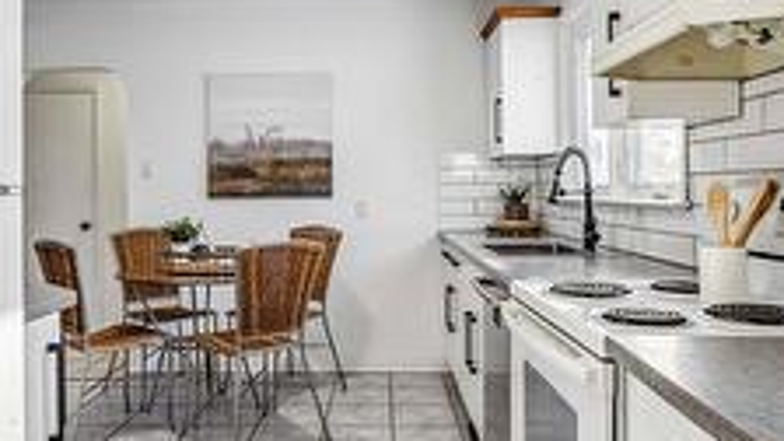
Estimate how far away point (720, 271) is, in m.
1.585
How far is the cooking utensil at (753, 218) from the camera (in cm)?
160.6
